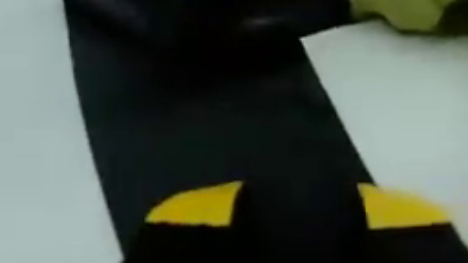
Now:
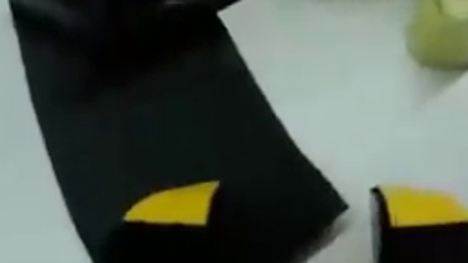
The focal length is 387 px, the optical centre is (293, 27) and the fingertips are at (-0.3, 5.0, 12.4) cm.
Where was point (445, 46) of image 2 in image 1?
out of view
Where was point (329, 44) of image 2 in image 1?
[409, 96]
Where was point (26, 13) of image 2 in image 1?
[79, 2]
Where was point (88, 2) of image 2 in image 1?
[161, 4]
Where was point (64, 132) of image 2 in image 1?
[110, 137]
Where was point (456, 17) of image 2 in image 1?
out of view
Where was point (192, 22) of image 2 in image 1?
[273, 47]
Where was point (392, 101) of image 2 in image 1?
out of view
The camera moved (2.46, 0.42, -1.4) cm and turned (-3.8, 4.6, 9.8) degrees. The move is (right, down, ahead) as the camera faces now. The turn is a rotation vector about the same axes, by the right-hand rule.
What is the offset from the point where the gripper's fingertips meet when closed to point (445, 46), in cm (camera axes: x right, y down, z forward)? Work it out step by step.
Same point in image 1: out of view, so can't triangulate
Estimated depth ≈ 16.9 cm
Right of the camera ≈ 7.0 cm
Down from the camera ≈ 0.9 cm
Offset = (right, down, depth) - fingertips = (7.0, 0.9, 16.9) - (-0.3, 5.0, 12.4) = (7.3, -4.1, 4.5) cm
If I closed now, would that point be between the fingertips? no
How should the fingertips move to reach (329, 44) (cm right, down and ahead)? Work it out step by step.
Same point in image 1: (409, 96)
Lens distortion: too large to triangulate
Estimated depth ≈ 18.4 cm
Right of the camera = (x - centre x) · depth / focal length = (329 - 293) · 18.4 / 387 = 1.7 cm
Down from the camera = (y - centre y) · depth / focal length = (44 - 27) · 18.4 / 387 = 0.8 cm
Offset = (right, down, depth) - fingertips = (1.7, 0.8, 18.4) - (-0.3, 5.0, 12.4) = (2.0, -4.2, 6.0) cm
If I closed now, would that point be between the fingertips? no
